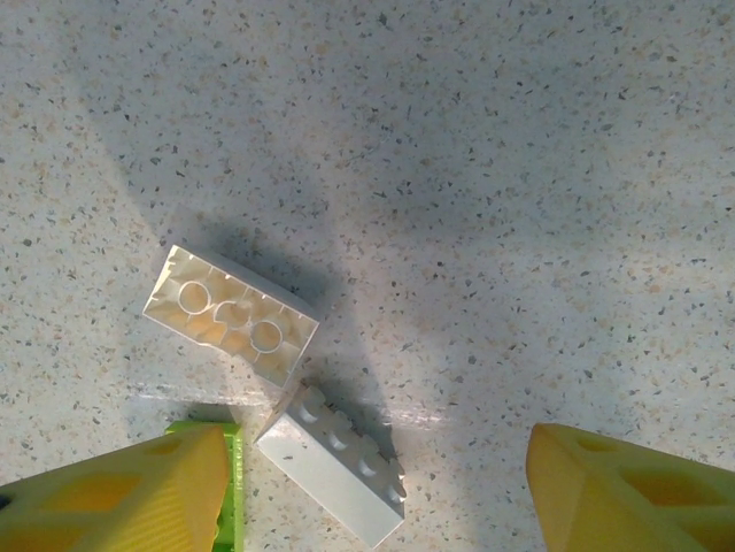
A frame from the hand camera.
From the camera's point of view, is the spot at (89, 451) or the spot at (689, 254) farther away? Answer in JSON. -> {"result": "spot at (89, 451)"}
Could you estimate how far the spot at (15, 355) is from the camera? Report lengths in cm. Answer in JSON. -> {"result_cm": 20.7}
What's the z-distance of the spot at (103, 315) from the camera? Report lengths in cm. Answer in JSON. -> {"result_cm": 20.2}
